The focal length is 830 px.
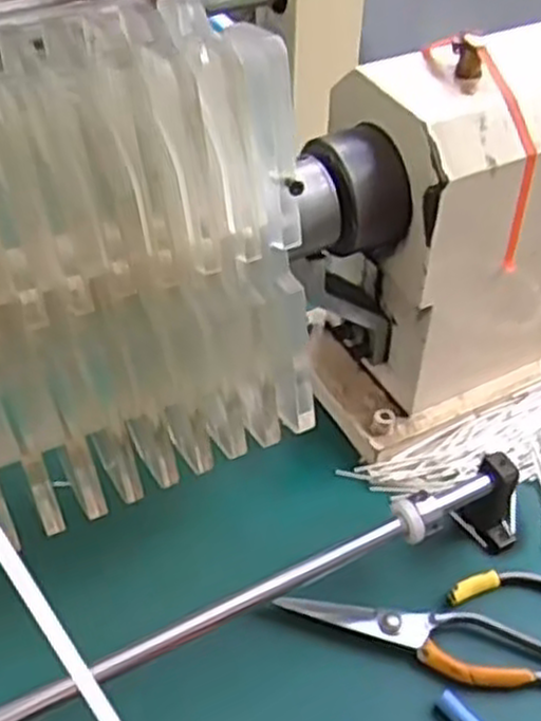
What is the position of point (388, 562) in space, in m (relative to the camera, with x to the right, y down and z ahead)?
(0.065, 0.112, 0.450)

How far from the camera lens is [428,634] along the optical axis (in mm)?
419

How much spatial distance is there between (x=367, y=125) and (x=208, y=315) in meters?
0.14

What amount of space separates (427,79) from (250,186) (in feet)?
0.40

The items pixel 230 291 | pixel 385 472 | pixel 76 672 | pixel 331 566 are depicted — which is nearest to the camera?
pixel 76 672

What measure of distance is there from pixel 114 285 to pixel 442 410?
246mm

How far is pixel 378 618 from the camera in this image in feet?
1.39

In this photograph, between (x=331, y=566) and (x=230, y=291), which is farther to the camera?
(x=331, y=566)

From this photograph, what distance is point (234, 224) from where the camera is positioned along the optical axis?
361 mm

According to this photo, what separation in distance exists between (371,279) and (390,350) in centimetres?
4.5

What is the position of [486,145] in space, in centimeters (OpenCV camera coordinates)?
(10.4, -10.3, 40.0)

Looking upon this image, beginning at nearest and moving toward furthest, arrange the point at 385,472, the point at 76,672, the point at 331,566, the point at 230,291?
the point at 76,672 < the point at 230,291 < the point at 331,566 < the point at 385,472

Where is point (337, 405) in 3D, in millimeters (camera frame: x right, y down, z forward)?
(43, 29, 530)

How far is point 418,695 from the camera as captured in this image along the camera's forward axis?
0.40 m

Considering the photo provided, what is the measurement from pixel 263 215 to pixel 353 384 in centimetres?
19.8

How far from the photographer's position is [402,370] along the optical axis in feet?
1.66

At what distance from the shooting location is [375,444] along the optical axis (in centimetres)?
50.5

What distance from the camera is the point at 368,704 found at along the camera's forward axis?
0.42 metres

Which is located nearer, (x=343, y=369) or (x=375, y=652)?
(x=375, y=652)

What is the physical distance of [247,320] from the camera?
38.0 centimetres

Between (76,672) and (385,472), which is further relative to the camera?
(385,472)

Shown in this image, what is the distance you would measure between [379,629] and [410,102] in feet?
0.86

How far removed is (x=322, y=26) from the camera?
0.53 m
